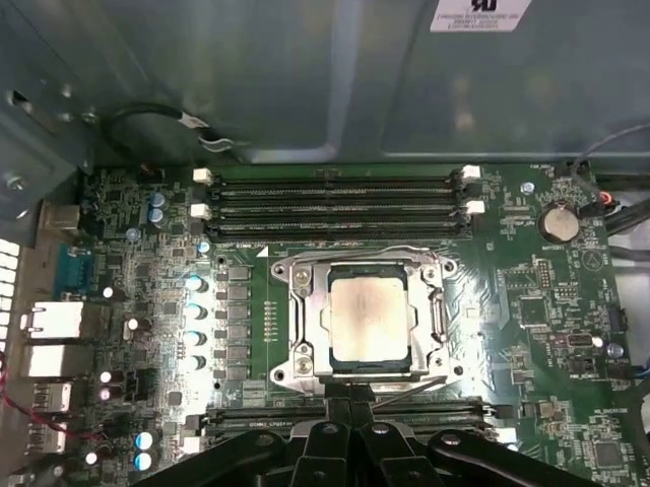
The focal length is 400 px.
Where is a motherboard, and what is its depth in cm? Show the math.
Pixel: (229, 289)
Opposite edges: (30, 325), (626, 323)
Size in pixels = √((626 − 30)² + (325 − 323)²) = 596 px
True size ≈ 30.5 cm
Distance = focal length × true size / size in pixels = 400 × 30.5 / 596 = 20.5 cm
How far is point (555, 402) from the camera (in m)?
0.212
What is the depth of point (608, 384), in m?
0.215
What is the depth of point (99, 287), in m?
0.219
